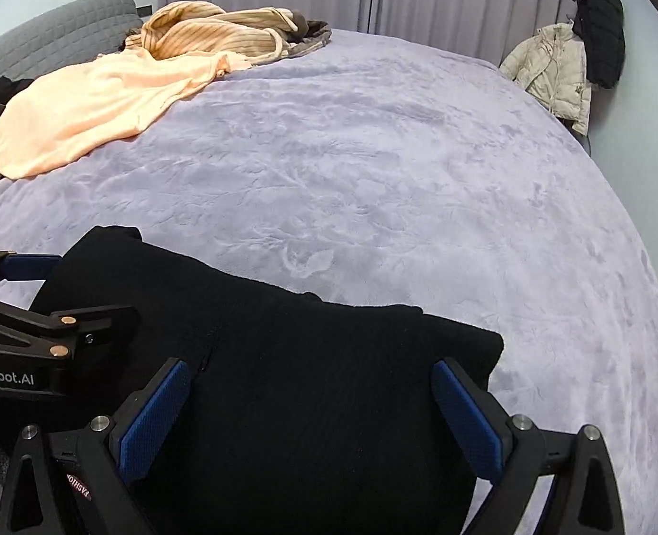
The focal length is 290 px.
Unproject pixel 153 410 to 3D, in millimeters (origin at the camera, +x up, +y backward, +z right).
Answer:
(-44, -71, -54)

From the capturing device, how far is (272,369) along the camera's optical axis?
0.112 metres

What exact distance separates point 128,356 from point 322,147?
0.893 ft

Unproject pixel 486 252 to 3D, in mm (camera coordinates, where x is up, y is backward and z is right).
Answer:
(14, -225, 136)

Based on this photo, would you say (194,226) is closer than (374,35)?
Yes

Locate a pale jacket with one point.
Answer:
(551,72)

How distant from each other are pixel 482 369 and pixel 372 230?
5.68 inches

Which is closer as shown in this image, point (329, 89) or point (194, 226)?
point (194, 226)

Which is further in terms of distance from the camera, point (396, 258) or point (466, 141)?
point (466, 141)

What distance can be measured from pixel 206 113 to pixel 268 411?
407 millimetres

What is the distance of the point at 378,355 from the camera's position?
0.116 metres

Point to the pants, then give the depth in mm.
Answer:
(317,381), 109 mm

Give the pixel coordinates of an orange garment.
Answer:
(94, 105)

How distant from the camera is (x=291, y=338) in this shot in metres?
0.121

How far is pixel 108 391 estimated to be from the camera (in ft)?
0.332

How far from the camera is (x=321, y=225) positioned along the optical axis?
0.759ft

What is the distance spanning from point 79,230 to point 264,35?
2.310 ft

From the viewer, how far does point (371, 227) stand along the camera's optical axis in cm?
23.3

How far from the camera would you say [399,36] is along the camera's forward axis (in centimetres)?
121.3

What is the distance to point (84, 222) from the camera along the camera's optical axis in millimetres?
230
